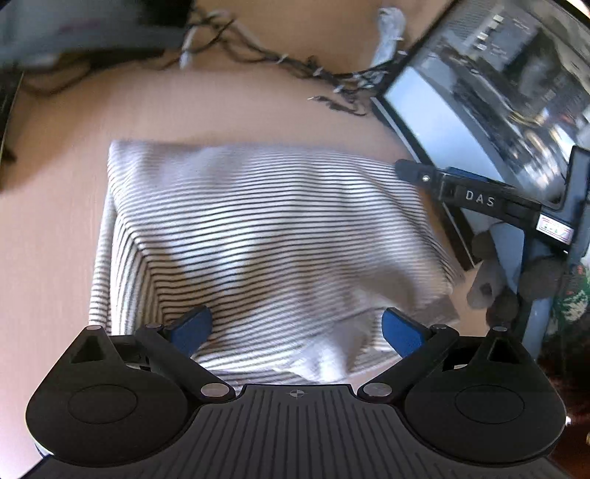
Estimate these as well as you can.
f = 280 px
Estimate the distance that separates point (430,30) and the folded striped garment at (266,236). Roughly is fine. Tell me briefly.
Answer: It's about 45 cm.
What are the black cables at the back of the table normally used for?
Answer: They normally carry power or signals between pieces of equipment.
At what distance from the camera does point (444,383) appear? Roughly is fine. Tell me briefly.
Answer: Around 6 cm.
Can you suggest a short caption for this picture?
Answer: Striped fabric beneath a robot gripper
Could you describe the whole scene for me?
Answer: A piece of striped fabric lies loosely folded on a pale brownish surface, with black gripper fingers with blue parts in the foreground. Another dark robotic arm reaches in from the right, beside a tilted, dark-framed screen or panel. Black cables run along the back of the surface.
